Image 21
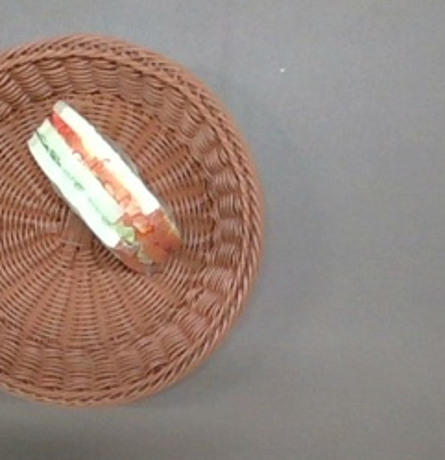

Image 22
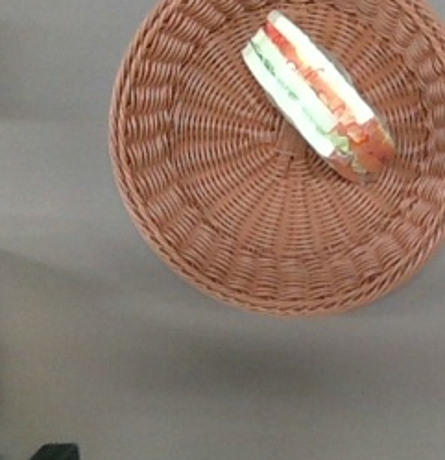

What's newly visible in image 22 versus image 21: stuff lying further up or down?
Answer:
down
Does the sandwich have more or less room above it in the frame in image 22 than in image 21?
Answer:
less
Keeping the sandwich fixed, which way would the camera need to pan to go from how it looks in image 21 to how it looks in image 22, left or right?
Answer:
left
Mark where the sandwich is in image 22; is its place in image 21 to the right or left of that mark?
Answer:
left
